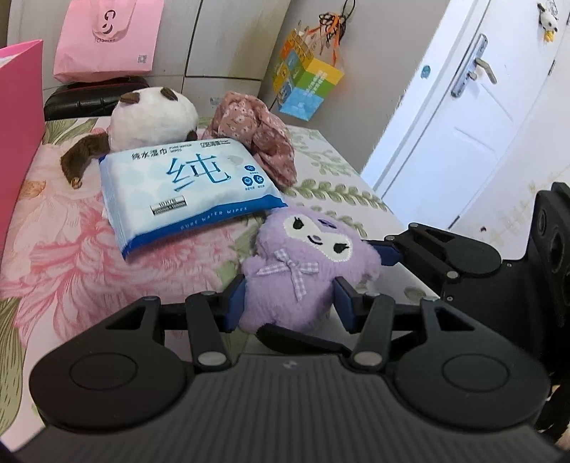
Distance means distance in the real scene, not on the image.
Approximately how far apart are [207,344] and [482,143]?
1.130m

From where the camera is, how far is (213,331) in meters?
0.075

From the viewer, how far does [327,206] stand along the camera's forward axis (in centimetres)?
25.9

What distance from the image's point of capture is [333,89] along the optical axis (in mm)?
698

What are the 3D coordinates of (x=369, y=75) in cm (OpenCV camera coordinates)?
(21.1, -37.4, 59.1)

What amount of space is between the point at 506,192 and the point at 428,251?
1390 mm

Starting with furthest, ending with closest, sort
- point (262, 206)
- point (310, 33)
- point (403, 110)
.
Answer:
point (310, 33) → point (403, 110) → point (262, 206)

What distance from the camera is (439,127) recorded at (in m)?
0.646

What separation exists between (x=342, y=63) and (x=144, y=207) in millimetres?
704

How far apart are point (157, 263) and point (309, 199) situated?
0.501ft

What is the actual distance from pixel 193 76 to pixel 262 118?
0.845 metres

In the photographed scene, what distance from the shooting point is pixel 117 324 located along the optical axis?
0.070 metres

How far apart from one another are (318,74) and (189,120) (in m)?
0.545

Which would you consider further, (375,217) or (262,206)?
(375,217)

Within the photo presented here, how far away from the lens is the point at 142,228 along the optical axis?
5.20 inches

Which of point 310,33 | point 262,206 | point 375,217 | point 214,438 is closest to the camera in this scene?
point 214,438

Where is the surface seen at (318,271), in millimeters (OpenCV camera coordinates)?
(17, 28, 144)

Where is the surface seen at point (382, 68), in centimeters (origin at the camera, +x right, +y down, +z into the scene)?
(23.5, -37.8, 55.5)

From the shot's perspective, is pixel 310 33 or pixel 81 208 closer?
pixel 81 208

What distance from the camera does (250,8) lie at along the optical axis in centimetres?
72.7

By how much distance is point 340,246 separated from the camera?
162mm

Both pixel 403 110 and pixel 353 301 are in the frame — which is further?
pixel 403 110

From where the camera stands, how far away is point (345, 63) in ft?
2.126
